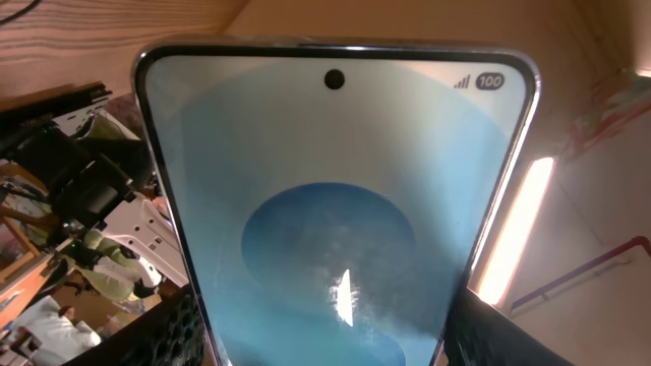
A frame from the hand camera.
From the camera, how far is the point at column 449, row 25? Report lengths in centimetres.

77 centimetres

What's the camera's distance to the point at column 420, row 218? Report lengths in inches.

3 inches

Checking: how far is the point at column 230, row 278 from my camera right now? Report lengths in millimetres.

82 millimetres

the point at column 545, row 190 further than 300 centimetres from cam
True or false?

False

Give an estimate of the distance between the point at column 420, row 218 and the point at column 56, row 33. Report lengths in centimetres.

43 centimetres

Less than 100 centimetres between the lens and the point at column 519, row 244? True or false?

False

